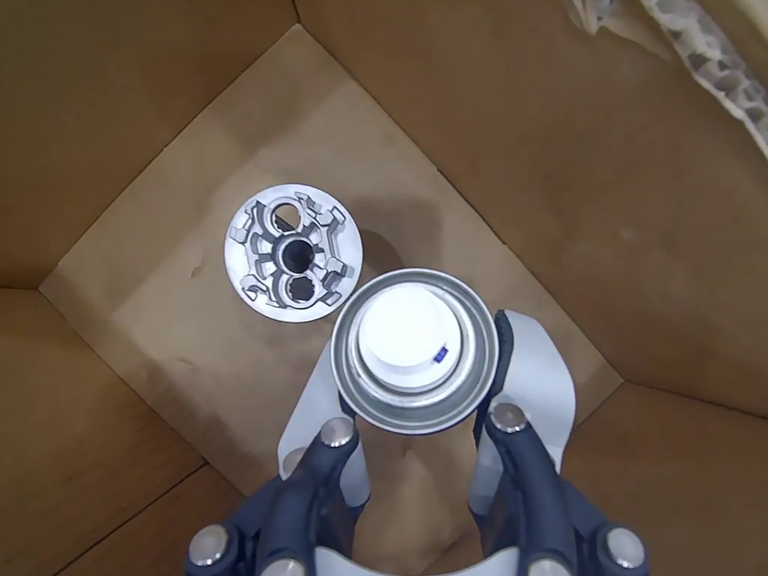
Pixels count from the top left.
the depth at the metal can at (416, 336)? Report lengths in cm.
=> Close to 9.0 cm.
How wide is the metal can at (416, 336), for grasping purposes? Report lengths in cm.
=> Looks like 4.3 cm.
